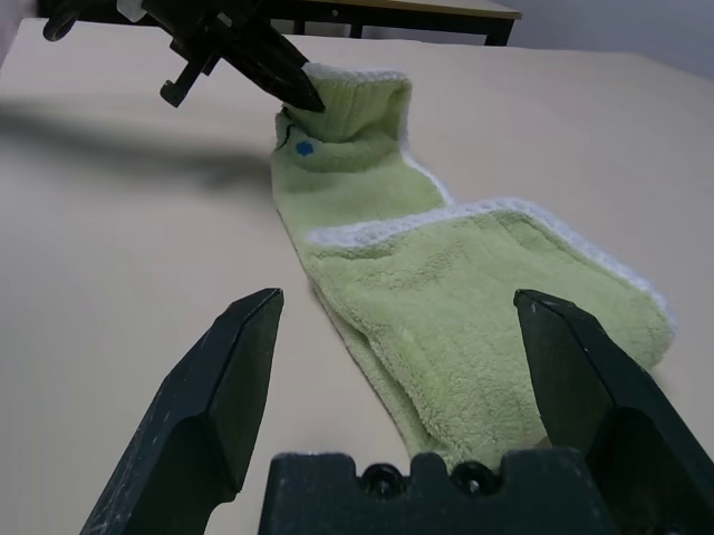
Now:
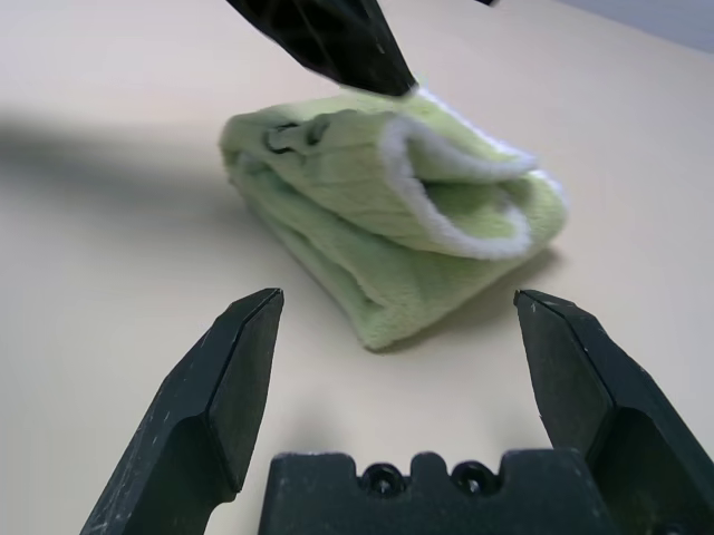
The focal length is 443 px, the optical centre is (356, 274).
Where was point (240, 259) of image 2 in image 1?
[312, 343]
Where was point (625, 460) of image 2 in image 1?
on the gripper
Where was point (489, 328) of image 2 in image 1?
hidden
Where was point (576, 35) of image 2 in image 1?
[670, 111]
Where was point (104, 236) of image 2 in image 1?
[184, 303]
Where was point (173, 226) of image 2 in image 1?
hidden
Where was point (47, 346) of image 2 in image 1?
[118, 420]
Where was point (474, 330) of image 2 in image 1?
hidden
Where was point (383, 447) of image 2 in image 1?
out of view
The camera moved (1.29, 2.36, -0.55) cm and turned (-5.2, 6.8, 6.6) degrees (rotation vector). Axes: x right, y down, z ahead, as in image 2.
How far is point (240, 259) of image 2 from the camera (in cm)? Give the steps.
In image 1: (312, 343)
Lens distortion: small
Corrected for the turn = (312, 343) rotated by (5.2, -6.8, -6.6) degrees = (265, 311)
Disparity in y = 311 − 259 = 52 px
Pixels from centre = 311 − 274 = 37 px
Depth = (focal length × move down − pixels from centre × move ahead) ÷ disparity = (443 × 2.36 − 37 × (-0.55)) ÷ 52 = (1045.48 − (-20.35)) ÷ 52 = 1065.83 ÷ 52 = 20.5 cm
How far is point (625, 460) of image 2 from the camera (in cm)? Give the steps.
In image 1: it moves with the camera, so can't triangulate
Depth by eye ≈ 8.0 cm
